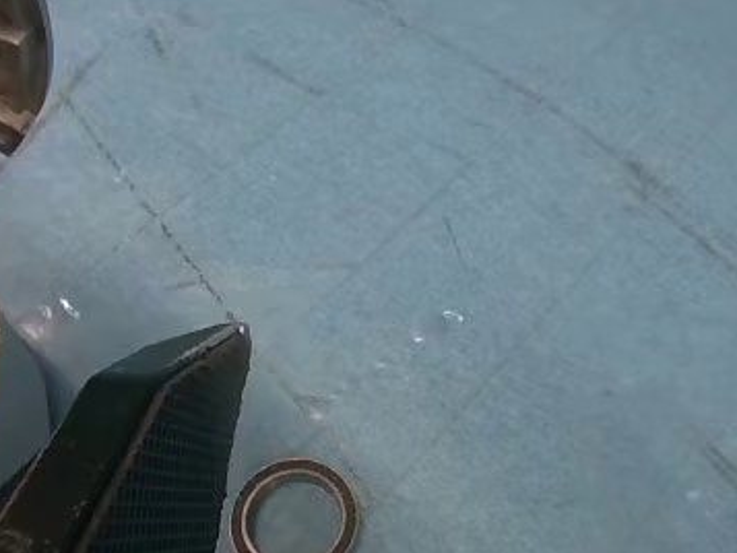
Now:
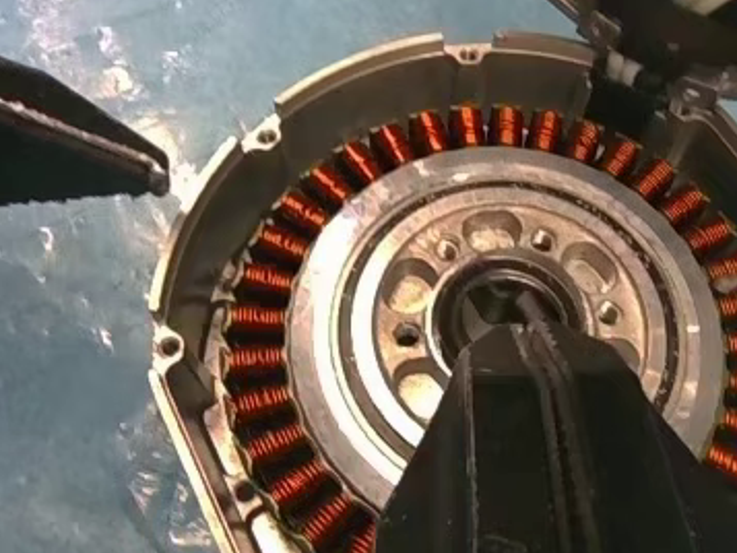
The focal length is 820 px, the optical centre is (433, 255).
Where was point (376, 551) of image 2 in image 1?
on the gripper
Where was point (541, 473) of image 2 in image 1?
on the gripper
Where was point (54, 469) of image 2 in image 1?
out of view
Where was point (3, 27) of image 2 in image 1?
out of view
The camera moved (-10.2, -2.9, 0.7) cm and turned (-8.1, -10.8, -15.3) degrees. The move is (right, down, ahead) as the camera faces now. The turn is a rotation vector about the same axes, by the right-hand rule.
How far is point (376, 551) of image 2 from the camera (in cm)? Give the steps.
In image 1: it moves with the camera, so can't triangulate
Depth: about 6.6 cm
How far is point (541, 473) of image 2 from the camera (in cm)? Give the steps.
In image 1: it moves with the camera, so can't triangulate
Depth: about 6.7 cm
